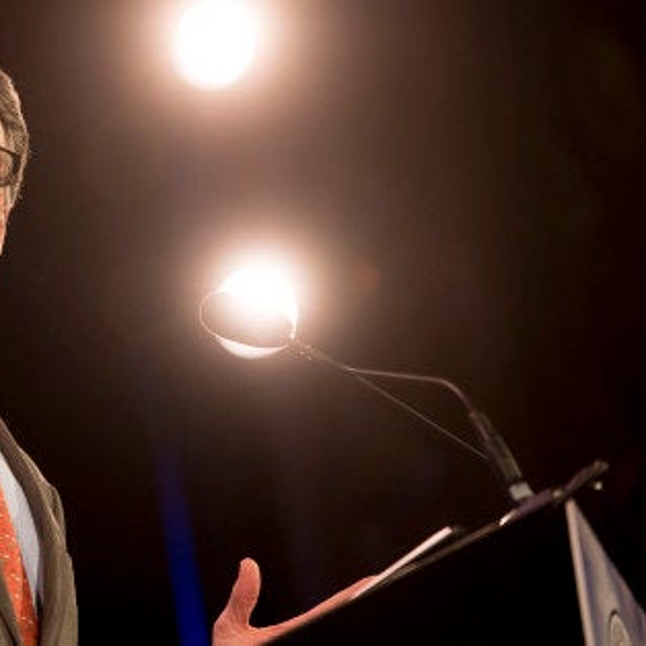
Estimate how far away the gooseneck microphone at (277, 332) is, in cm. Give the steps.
Edge pixels: (197, 311), (534, 492)
Real size across the view: about 30.7 cm
Size in the image = sqrt((534 - 197)^2 + (492 - 311)^2) = 383 px
Focal length: about 3270 px
Depth = focal length * real size / size in the image = 3270 * 30.7 / 383 = 262.1 cm
